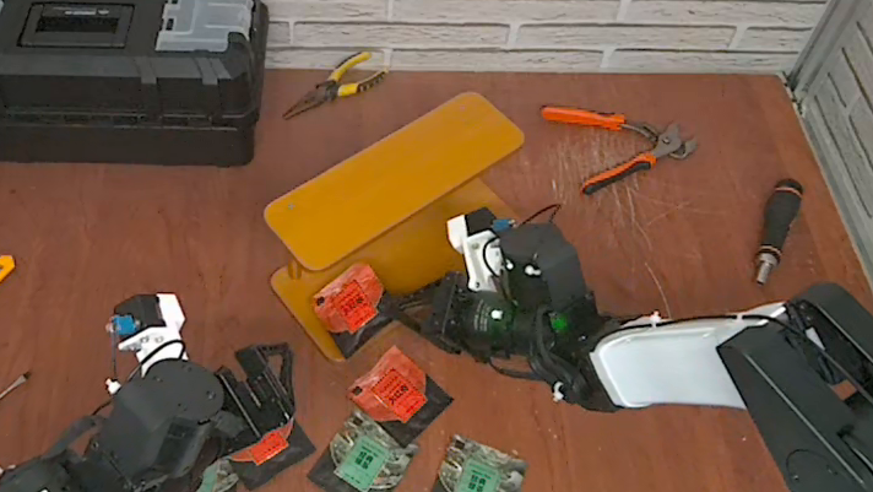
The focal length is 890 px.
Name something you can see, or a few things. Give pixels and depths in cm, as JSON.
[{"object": "orange black pliers", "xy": [668, 144], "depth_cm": 114.5}, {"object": "black orange screwdriver handle", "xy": [786, 198], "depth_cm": 108.0}, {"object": "yellow black pliers", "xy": [313, 98], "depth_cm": 119.8}, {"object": "black plastic toolbox", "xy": [147, 66], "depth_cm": 99.8}]
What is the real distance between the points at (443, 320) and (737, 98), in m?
0.640
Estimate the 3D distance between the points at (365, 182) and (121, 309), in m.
0.320
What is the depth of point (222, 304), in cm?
100.6
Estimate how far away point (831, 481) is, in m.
0.501
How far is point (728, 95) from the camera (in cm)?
122.4
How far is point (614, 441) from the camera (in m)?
0.909
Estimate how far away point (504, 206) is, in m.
1.071
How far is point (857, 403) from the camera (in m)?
0.530
